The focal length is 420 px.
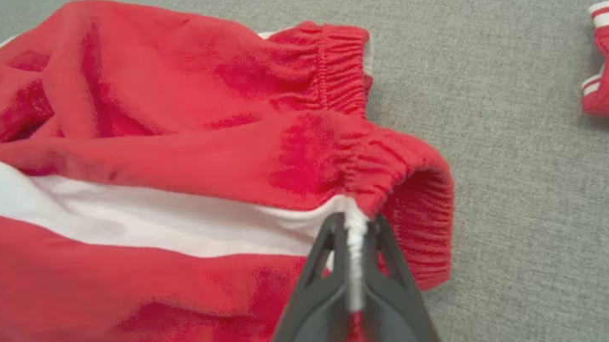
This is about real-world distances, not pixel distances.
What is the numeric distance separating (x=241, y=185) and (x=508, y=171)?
10.1 centimetres

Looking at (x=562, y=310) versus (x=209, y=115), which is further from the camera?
(x=209, y=115)

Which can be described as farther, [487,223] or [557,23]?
[557,23]

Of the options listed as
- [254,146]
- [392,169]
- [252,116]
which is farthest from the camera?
[252,116]

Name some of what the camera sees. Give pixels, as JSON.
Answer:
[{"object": "gathered elastic waistband", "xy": [408, 183]}]

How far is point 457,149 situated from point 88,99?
0.159m

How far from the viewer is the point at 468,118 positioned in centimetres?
17.0

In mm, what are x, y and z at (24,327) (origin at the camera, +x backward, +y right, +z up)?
(-139, -91, -51)

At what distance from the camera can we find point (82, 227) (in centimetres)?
13.9

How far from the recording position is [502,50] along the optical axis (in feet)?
0.614

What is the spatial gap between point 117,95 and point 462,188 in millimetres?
151

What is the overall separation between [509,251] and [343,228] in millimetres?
77

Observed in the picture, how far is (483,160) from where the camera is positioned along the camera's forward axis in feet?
0.519

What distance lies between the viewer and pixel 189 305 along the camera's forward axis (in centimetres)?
12.0

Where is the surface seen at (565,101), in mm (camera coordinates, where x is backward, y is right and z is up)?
(-164, 107, 29)

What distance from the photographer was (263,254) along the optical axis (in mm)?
121

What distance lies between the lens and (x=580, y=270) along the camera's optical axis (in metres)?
0.128

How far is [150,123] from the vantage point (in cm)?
17.7
